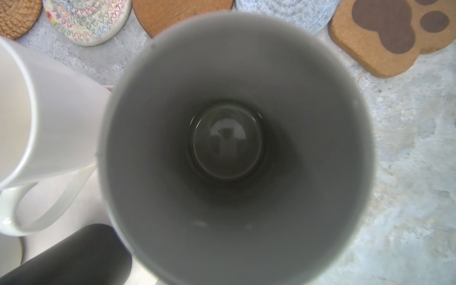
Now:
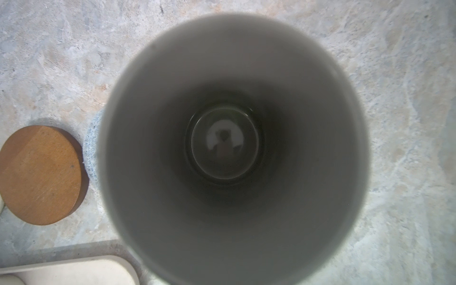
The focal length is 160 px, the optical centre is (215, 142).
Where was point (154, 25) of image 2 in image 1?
out of view
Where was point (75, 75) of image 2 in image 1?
out of view
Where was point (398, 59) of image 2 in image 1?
out of view
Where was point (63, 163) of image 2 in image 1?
out of view
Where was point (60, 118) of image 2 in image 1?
out of view
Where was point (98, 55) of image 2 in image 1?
out of view
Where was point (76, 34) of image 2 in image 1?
out of view
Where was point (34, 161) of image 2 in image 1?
out of view
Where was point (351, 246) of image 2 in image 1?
out of view
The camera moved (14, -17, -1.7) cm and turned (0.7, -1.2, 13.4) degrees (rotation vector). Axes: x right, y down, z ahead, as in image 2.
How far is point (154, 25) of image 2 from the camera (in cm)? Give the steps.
In image 1: out of view, so can't triangulate
Estimated depth ≈ 17.7 cm
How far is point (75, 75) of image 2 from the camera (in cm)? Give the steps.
In image 1: out of view, so can't triangulate
Estimated depth ≈ 18.8 cm
